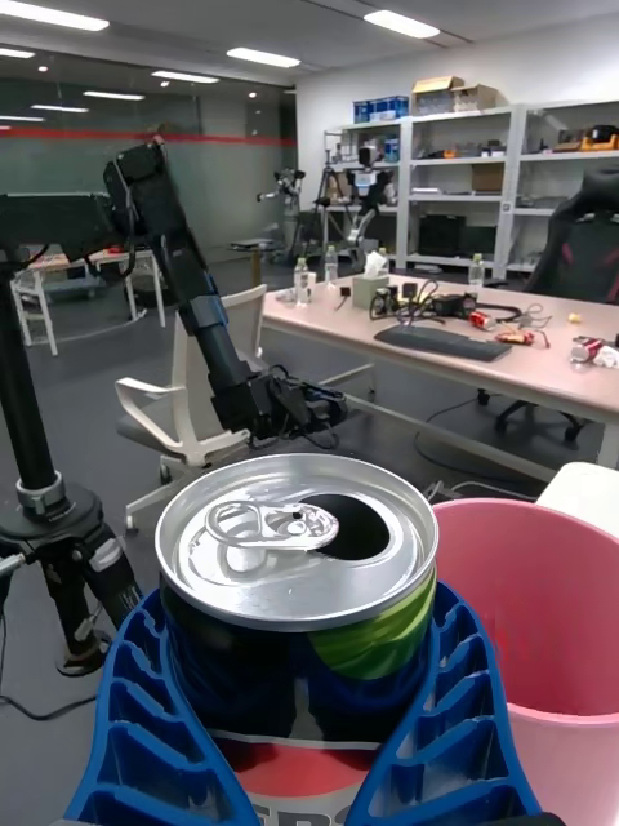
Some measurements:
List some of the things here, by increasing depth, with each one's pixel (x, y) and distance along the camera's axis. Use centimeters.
1. pink trash bin: [543, 584]; 35.1 cm
2. black tripod: [61, 527]; 51.1 cm
3. white office chair: [179, 421]; 172.6 cm
4. black keyboard: [413, 337]; 174.6 cm
5. tissue box: [364, 289]; 216.9 cm
6. clear plastic bottle: [476, 272]; 220.9 cm
7. clear plastic bottle: [301, 271]; 226.8 cm
8. black office chair: [579, 261]; 265.4 cm
9. clear plastic bottle: [332, 267]; 269.7 cm
10. metal storage shelf: [516, 160]; 599.0 cm
11. cardboard box: [480, 97]; 604.6 cm
12. cardboard box: [485, 178]; 640.3 cm
13. cardboard box: [428, 96]; 642.7 cm
14. black tripod: [329, 174]; 686.2 cm

